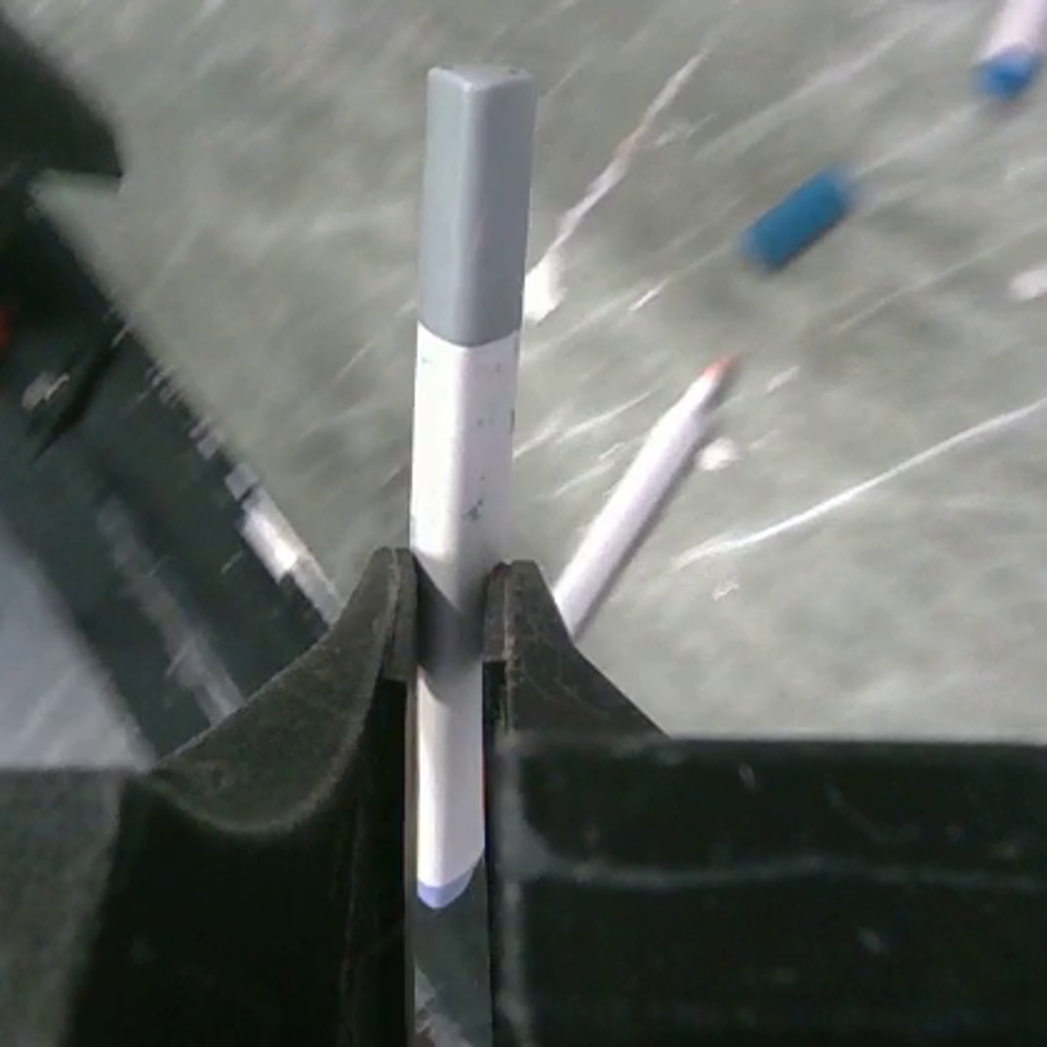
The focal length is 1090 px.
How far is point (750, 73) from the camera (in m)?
0.310
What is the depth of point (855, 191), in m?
0.293
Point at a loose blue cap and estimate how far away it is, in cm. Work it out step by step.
Location: (798, 218)
Edge pixels: (747, 261), (849, 180)
Span in pixels = √((849 - 747)² + (261 - 180)²) = 130 px
Physical span ≈ 3.4 cm
Depth = focal length · physical span / span in pixels = 1090 · 3.4 / 130 = 28.5 cm
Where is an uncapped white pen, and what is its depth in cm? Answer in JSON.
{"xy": [633, 506], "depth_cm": 31.9}
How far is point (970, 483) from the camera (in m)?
0.275
